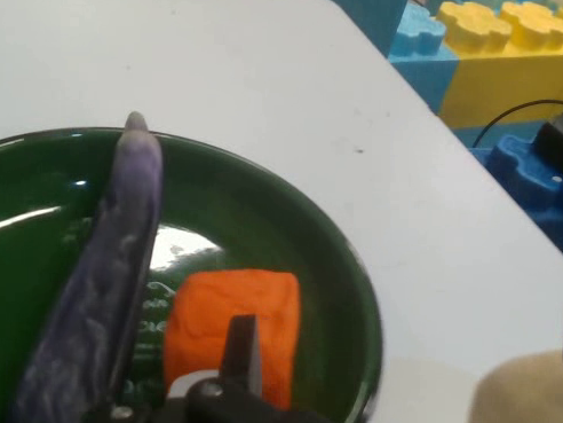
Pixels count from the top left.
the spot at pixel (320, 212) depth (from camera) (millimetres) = 358
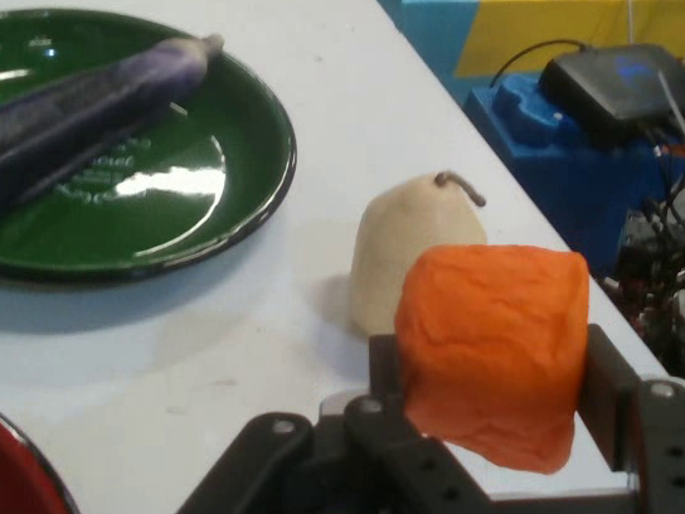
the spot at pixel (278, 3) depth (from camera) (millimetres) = 609
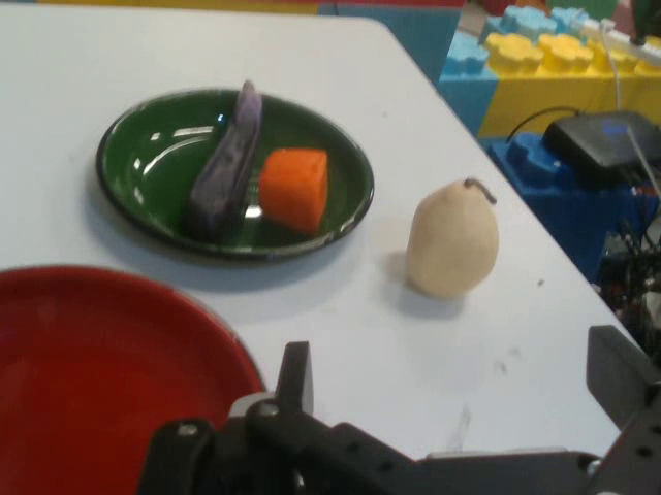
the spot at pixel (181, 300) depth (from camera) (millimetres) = 391
